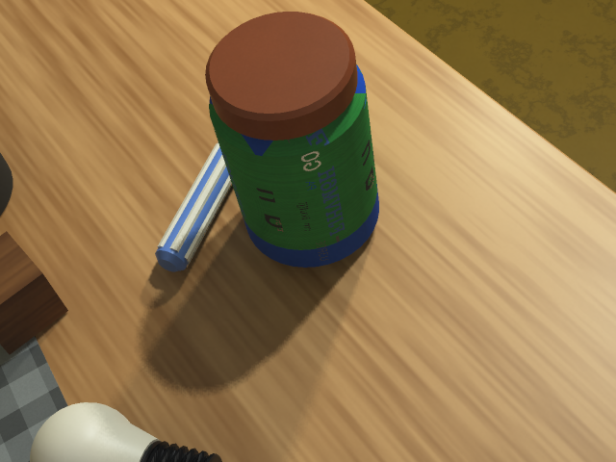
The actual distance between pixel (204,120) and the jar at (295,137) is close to 149 mm.
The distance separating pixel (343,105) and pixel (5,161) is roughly 216 mm.
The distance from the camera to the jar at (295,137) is 350 mm.
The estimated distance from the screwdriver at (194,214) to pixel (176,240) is 16 mm.
